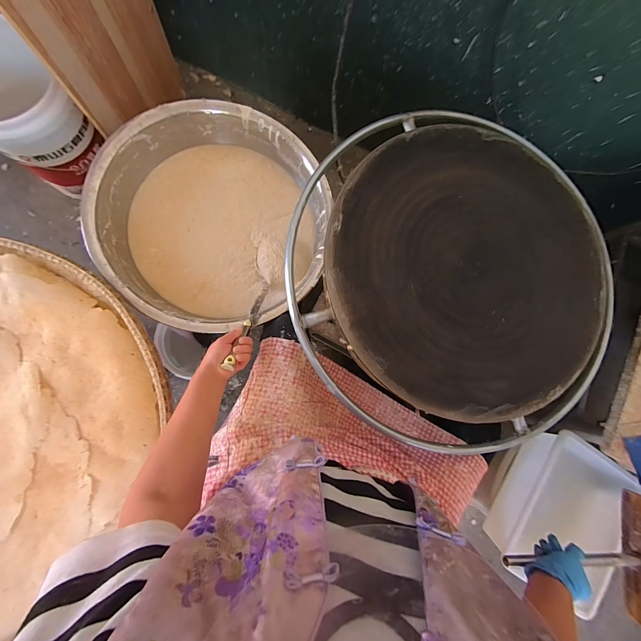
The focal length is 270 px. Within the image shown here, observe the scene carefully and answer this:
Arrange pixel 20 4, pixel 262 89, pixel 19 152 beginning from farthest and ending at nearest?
pixel 262 89 > pixel 19 152 > pixel 20 4

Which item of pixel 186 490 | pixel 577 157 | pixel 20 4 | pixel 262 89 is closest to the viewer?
pixel 186 490

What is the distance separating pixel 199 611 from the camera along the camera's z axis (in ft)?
0.587

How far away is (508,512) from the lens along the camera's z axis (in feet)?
2.263

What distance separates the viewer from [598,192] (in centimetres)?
102.1

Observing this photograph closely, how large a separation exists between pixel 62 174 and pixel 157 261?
558 millimetres

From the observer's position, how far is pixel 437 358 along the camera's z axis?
499mm

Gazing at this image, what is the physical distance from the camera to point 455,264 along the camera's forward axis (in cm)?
51.5

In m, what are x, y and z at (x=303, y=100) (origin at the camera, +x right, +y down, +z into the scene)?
(-0.063, -0.838, 1.033)

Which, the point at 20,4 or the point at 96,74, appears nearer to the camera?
the point at 20,4

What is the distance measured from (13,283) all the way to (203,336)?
41.5cm

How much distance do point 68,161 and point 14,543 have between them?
918mm

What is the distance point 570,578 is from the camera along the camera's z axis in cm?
44.1

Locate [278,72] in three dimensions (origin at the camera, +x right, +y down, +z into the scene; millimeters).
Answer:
(-148, -877, 956)

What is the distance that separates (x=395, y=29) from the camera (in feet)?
2.400

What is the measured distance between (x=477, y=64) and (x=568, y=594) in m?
1.161

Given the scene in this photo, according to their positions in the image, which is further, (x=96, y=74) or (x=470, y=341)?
(x=96, y=74)

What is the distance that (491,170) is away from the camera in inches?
21.55

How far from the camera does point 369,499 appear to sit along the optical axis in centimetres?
30.4

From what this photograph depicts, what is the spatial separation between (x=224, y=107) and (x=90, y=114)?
32.8 cm

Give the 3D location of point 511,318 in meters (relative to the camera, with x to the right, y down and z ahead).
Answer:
(0.366, -0.004, 0.519)

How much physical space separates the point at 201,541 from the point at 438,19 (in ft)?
3.631

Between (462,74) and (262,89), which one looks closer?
(462,74)
